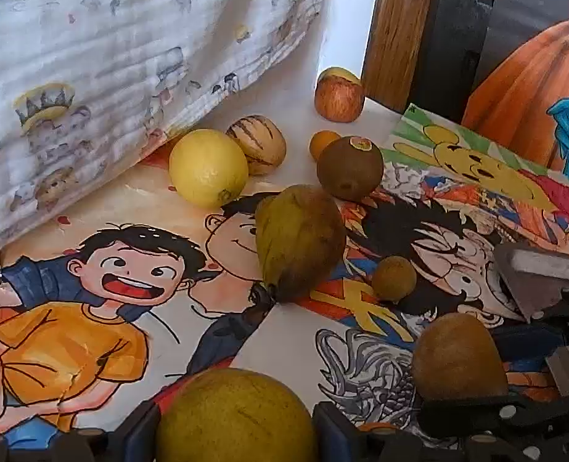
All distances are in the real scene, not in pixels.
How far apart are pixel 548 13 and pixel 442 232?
0.64 meters

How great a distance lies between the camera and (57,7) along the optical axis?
168 mm

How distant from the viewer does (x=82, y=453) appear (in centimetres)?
8.1

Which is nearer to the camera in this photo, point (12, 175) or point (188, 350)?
point (12, 175)

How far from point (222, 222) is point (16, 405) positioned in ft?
0.62

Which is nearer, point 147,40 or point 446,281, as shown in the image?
point 147,40

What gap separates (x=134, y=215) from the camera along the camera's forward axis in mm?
295

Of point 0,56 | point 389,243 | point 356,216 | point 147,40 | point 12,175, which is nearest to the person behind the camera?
point 0,56

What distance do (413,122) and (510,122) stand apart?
1.080 feet

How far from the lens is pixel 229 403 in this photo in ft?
0.39

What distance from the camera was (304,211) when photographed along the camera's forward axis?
0.25 metres

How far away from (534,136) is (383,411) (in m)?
0.80

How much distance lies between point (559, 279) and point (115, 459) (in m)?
0.37

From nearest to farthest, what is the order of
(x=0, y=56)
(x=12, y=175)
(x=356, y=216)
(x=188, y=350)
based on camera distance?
(x=0, y=56) → (x=12, y=175) → (x=188, y=350) → (x=356, y=216)

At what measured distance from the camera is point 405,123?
1.994ft

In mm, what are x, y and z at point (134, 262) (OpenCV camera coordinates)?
(-87, 17, 256)

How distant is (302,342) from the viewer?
0.22m

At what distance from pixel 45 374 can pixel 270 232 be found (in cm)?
13.4

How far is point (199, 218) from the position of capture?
313 millimetres

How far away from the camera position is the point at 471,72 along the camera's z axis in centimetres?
79.2

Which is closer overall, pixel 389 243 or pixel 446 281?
pixel 446 281

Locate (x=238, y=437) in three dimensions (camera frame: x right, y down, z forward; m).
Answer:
(-0.011, 0.054, 0.110)

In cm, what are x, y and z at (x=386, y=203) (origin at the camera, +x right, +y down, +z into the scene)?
(8.9, -2.5, 39.2)
